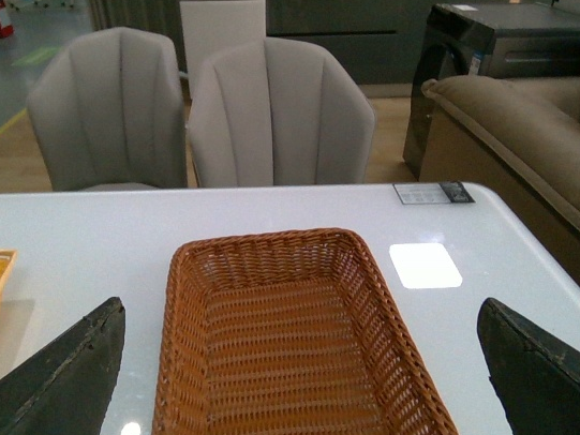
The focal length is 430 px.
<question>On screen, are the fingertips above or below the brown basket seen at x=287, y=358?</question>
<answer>The fingertips appear above the brown basket seen at x=287, y=358 in the image.</answer>
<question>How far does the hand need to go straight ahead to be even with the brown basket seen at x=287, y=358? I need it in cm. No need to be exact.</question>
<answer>26 centimetres from the fingertips.</answer>
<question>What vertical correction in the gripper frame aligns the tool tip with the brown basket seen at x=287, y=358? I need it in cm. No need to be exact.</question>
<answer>Shift 31 centimetres down.</answer>
